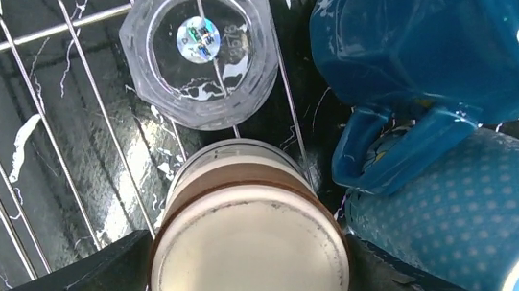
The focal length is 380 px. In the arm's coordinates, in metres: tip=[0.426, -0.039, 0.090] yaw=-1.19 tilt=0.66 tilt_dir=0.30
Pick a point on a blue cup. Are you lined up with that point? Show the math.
Blue cup: pixel (473, 222)
Going straight down, the gripper lands at: (246, 245)
Offset right in the image ≈ 0.067 m
Offset up in the image ≈ 0.019 m
Image right, in the arm's axes = (cos(yaw), sin(yaw)) = (cos(-1.19), sin(-1.19)) = (0.372, -0.928)
Image up, in the arm's axes = (-sin(yaw), cos(yaw)) = (0.928, 0.372)
Move = offset right * image right + offset up * image up = 0.067 * (0.372, -0.928) + 0.019 * (0.928, 0.372) = (0.043, -0.055) m
Goal = tip + move = (0.426, -0.039) + (0.043, -0.055) = (0.469, -0.094) m
Length of the move = sqrt(0.043^2 + (-0.055)^2) = 0.070 m
Lined up (within 0.02 m)? 0.070 >= 0.02, so no
